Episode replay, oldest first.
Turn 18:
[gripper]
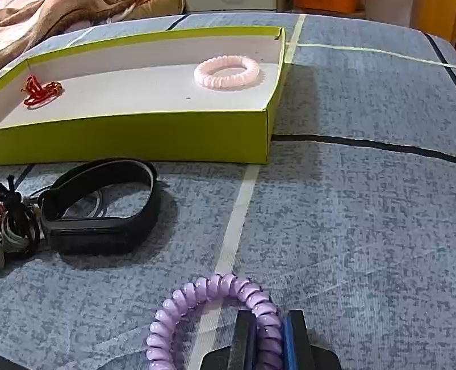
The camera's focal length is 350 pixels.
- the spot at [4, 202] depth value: 0.154 m.
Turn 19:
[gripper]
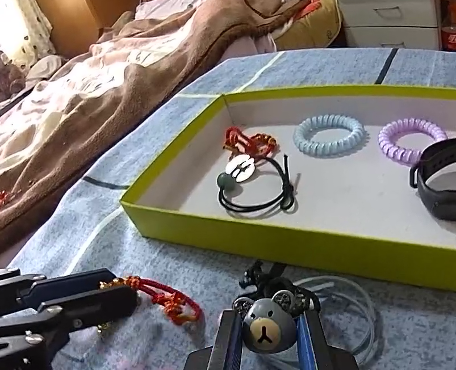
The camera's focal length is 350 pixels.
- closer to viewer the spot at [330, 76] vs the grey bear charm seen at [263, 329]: The grey bear charm seen at [263, 329].
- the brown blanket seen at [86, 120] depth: 0.721 m.
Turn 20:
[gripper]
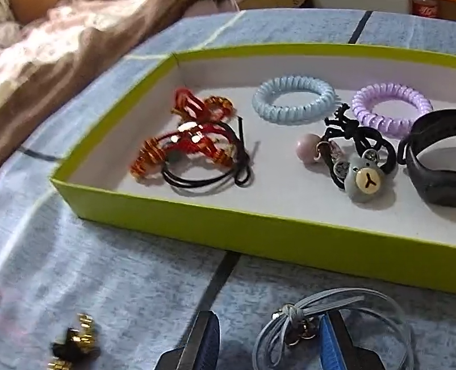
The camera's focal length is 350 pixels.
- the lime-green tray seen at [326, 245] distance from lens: 0.120 m.
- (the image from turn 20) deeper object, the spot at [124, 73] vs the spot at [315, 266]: The spot at [124, 73].
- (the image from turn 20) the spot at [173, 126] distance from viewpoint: 0.245 m.
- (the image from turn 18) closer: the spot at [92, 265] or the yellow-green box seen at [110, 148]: The spot at [92, 265].
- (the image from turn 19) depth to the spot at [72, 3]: 2.027 m.
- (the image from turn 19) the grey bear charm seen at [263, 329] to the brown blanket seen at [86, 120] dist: 0.718 m.
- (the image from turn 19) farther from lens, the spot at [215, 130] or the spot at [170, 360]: The spot at [215, 130].
